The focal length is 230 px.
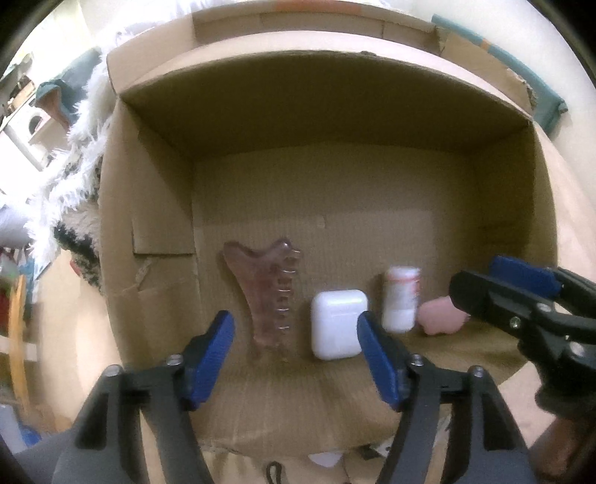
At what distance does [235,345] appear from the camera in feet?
0.55

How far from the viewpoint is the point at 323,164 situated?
169 mm

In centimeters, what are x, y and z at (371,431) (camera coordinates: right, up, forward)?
(4.0, -9.4, 8.7)

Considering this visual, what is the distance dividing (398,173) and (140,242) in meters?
0.19

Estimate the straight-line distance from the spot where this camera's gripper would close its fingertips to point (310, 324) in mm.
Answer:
48

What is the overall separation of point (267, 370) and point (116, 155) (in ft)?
0.57

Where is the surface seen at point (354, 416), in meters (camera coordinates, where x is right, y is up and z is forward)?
(0.034, -0.093, 0.101)

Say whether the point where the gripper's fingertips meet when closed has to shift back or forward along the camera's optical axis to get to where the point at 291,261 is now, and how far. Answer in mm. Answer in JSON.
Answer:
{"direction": "forward", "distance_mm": 38}

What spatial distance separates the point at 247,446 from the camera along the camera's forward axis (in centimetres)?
8.3

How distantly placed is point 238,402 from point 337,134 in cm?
19.7

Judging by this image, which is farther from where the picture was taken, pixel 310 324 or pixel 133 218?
pixel 310 324

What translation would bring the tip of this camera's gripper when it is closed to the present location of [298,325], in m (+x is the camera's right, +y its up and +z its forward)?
(0.003, -0.023, 0.041)

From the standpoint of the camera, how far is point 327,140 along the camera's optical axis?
0.16 meters

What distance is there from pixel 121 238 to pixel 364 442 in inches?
6.03

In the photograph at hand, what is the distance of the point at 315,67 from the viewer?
0.260ft

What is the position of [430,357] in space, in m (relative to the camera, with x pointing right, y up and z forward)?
(0.105, -0.082, 0.141)

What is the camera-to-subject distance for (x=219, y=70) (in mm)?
74

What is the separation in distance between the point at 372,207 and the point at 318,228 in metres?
0.05

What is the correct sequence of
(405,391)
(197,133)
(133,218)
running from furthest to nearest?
(197,133) > (133,218) > (405,391)

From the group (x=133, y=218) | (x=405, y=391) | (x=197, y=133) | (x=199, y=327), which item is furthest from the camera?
(x=199, y=327)

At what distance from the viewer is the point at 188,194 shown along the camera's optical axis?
0.16 metres

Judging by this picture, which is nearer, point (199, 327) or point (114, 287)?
point (114, 287)

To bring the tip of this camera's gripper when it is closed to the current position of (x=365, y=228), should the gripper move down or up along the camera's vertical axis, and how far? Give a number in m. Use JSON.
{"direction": "up", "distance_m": 0.053}

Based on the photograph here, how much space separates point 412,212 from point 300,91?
0.13 metres

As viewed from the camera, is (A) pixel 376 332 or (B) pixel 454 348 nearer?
(A) pixel 376 332

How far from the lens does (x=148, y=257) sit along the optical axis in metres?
0.11

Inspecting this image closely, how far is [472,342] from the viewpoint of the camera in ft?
0.47
